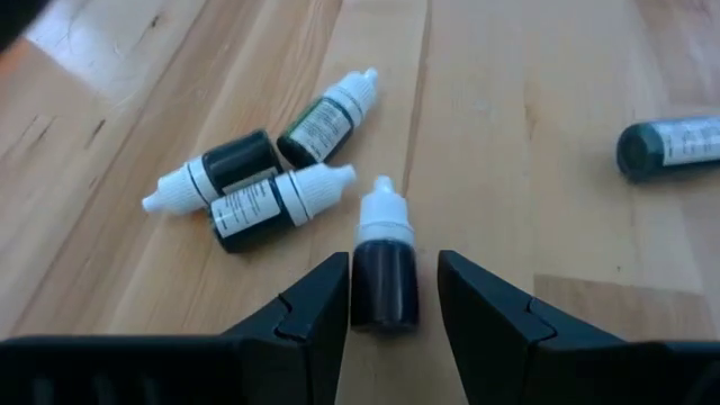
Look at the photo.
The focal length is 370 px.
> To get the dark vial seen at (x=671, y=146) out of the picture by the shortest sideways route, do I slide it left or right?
right
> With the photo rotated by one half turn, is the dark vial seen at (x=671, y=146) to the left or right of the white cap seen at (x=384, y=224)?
left
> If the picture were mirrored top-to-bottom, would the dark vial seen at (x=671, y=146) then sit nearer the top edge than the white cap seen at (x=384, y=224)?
no
